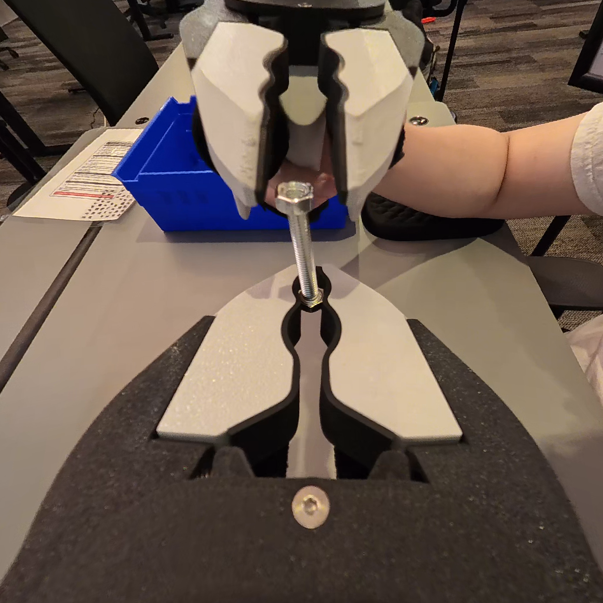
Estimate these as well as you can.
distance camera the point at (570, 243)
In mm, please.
Roughly 1208 mm.
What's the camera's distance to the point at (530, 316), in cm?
Roughly 31.9 cm.
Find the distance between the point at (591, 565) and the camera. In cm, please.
Roughly 4.7 cm.
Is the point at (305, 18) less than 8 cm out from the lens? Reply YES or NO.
NO.
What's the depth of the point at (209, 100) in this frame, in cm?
Roughly 8.9 cm.
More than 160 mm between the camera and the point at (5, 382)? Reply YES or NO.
YES.
